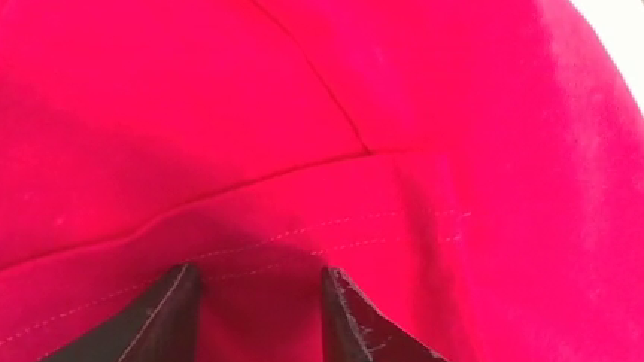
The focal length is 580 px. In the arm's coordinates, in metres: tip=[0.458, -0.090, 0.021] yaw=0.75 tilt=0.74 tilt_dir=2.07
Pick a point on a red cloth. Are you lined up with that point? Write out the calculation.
Red cloth: at (266, 52)
Where the gripper would land, going straight down: (257, 279)
Error right in the image ≈ 0.002 m
Error up in the image ≈ 0.057 m
Image right, in the arm's axes = (cos(yaw), sin(yaw)) = (cos(0.75), sin(0.75)) = (0.732, 0.682)
Image up, in the arm's axes = (-sin(yaw), cos(yaw)) = (-0.682, 0.732)
Move = error right × image right + error up × image up = 0.002 × (0.732, 0.682) + 0.057 × (-0.682, 0.732) = (-0.037, 0.043) m
Goal = tip + move = (0.458, -0.090) + (-0.037, 0.043) = (0.421, -0.047) m
Length of the move = √((-0.037)² + 0.043²) = 0.057 m
Lined up (within 0.02 m)? 0.057 ≥ 0.02, so no
